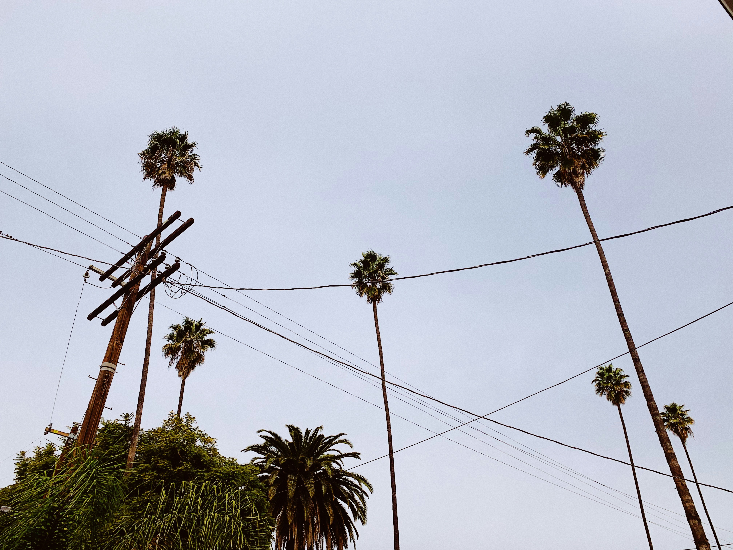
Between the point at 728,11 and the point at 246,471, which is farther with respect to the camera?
the point at 246,471

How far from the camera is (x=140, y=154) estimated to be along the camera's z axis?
34250 millimetres

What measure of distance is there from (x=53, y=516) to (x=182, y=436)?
21502 mm

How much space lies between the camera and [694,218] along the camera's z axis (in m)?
10.9

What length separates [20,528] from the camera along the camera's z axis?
5.48m

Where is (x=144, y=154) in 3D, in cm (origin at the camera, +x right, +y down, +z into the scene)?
(-1591, -860, 3409)

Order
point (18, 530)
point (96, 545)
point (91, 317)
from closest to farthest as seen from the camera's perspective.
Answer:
1. point (18, 530)
2. point (96, 545)
3. point (91, 317)

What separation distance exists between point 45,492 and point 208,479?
17938 mm

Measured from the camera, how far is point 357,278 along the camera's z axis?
4097cm

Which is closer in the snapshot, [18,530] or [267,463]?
[18,530]

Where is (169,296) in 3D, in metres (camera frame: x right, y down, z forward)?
(-5.46, 0.58, 13.21)

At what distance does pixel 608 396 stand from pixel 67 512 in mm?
49517

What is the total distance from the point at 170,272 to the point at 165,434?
16.3 m

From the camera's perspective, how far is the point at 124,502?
22.9 feet

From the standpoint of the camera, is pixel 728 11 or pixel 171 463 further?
pixel 171 463

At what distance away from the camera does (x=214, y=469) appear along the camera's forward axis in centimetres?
2467

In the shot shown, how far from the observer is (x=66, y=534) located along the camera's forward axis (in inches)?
230

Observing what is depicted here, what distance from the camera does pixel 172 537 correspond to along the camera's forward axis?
7.74 metres

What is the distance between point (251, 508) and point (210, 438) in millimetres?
20271

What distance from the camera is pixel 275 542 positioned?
95.0 ft

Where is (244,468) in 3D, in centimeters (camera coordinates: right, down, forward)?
(-677, 1078, 2650)

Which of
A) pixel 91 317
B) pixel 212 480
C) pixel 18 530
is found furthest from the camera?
pixel 212 480

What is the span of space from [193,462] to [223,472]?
192 centimetres
